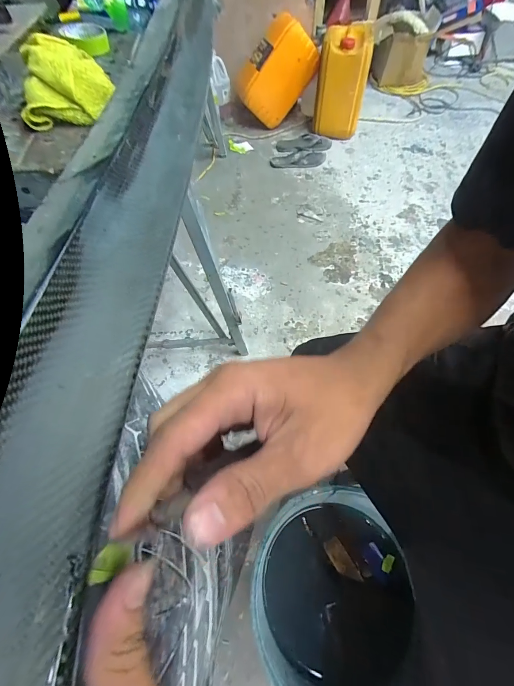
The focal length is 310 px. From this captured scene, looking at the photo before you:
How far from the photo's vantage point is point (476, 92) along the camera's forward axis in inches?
77.39

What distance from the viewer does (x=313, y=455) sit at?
14.4cm

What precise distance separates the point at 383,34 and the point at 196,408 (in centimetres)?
240.5

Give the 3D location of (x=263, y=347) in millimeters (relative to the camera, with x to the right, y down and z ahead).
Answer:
(22, 14, 1062)

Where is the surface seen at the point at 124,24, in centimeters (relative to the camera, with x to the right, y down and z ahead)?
(-26.3, -63.1, 62.2)

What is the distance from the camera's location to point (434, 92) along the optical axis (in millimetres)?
1941

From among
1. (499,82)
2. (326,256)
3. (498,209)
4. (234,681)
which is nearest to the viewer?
(498,209)

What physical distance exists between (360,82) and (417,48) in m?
0.81

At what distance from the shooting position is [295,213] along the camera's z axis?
1427 millimetres

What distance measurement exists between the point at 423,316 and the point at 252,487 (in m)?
0.17

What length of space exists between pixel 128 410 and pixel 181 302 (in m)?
1.01

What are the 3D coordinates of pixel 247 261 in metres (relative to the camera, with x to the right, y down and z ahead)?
(-0.037, -0.332, 1.275)

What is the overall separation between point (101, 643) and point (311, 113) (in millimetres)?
2285

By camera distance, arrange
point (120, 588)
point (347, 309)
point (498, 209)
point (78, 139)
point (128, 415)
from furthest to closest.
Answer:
point (347, 309), point (78, 139), point (498, 209), point (128, 415), point (120, 588)

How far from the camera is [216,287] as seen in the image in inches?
30.79

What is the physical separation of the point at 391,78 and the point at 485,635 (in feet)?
8.78

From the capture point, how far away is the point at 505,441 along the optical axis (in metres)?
0.34

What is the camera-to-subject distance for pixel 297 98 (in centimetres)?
173.5

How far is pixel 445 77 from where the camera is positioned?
2.07m

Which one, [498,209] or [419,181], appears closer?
[498,209]

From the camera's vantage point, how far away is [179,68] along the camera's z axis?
1.251 feet

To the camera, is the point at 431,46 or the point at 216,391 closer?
the point at 216,391

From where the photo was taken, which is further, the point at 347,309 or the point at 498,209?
the point at 347,309
